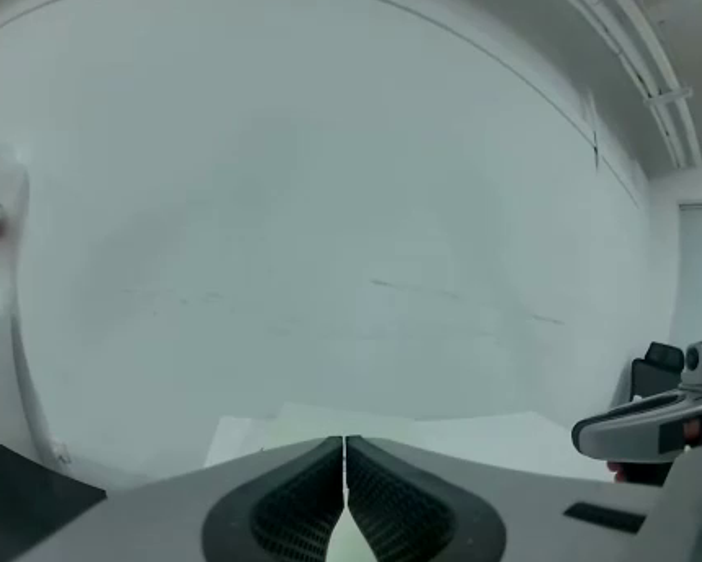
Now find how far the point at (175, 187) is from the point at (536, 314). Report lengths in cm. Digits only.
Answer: 130.3
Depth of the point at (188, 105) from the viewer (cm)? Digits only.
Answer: 53.2
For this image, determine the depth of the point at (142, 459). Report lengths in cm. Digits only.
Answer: 50.2
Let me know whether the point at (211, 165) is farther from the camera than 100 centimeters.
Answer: no
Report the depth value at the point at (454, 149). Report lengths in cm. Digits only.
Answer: 74.5
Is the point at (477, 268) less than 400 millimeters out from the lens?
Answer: no
